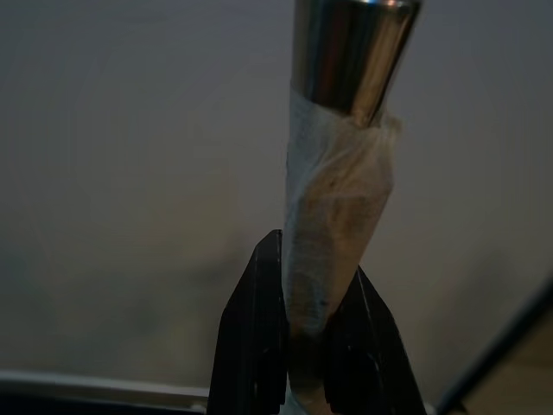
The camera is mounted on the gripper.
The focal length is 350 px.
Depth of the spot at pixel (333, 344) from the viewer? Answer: roughly 6.6cm
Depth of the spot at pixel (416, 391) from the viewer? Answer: roughly 6.1cm
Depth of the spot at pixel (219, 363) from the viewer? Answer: roughly 6.5cm
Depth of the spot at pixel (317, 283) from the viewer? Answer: roughly 6.3cm
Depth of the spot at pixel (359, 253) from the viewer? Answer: roughly 6.3cm
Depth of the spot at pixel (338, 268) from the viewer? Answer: roughly 6.2cm
